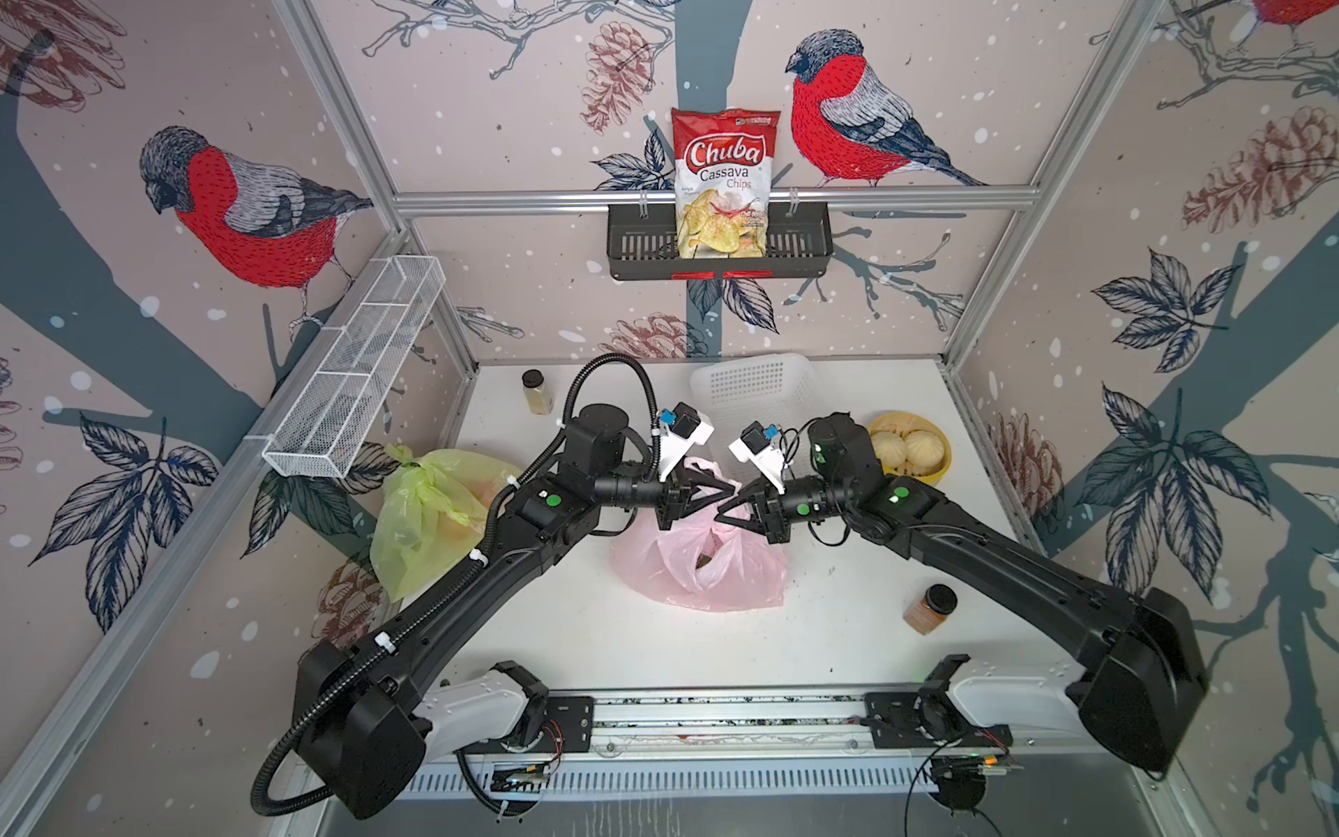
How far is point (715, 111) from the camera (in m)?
0.87
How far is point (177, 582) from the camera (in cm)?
52.6
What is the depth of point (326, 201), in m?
0.81
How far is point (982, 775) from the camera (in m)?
0.71
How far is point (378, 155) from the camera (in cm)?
88.0
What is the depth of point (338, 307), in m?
0.81
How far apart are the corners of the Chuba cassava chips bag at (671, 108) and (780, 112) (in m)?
0.18
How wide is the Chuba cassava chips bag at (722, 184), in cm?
16.4
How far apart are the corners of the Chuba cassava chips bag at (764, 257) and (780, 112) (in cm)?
23.9
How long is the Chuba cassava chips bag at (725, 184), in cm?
24.8
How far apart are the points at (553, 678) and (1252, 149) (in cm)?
117.0
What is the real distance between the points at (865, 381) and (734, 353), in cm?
32.2
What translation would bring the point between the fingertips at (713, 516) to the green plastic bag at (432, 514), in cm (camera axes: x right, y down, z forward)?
-44.7, 2.2, 11.5
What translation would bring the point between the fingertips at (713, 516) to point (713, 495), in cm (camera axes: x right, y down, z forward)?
-0.2, -3.5, -3.1
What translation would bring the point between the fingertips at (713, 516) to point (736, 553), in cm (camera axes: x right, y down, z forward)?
2.9, 4.4, -2.6
